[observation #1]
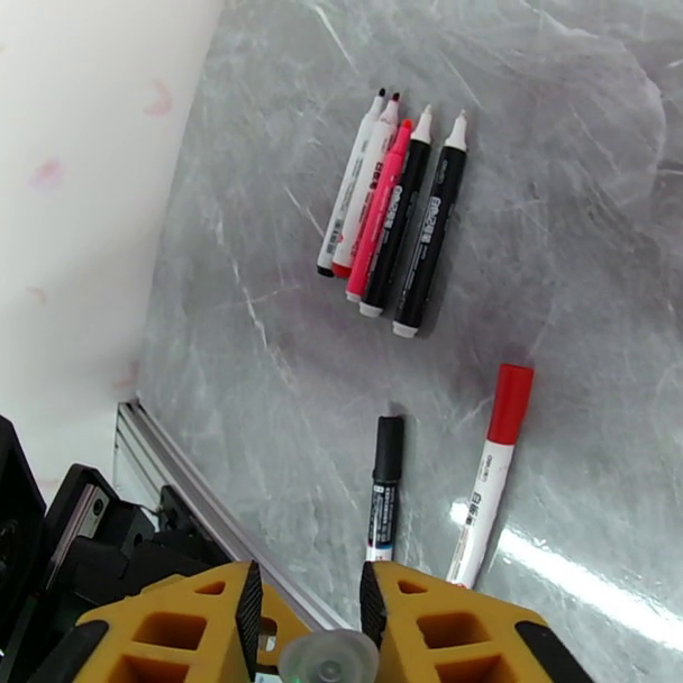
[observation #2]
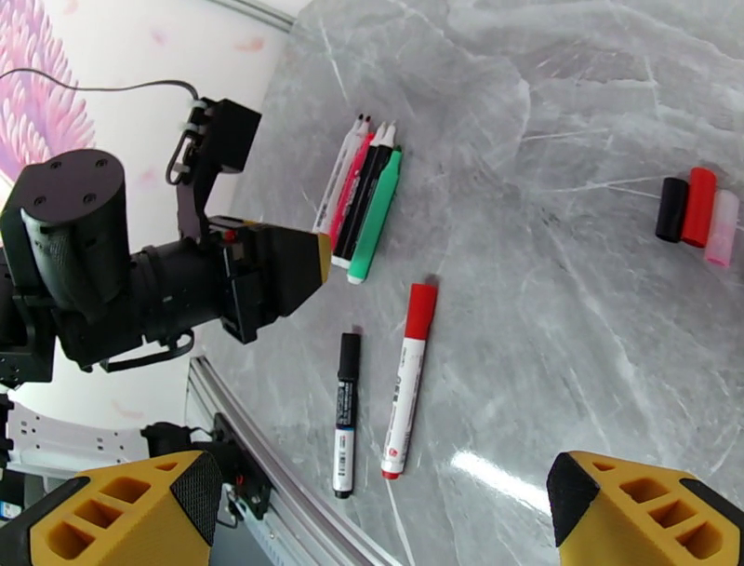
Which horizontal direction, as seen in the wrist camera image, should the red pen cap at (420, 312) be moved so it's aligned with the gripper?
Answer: Left
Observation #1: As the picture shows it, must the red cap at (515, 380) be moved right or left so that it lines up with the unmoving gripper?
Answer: Left
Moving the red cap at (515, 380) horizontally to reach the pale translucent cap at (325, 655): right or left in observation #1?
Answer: Left
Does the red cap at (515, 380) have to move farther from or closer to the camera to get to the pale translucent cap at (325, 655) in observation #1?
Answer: Closer
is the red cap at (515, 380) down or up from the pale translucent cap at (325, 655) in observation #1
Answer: Up
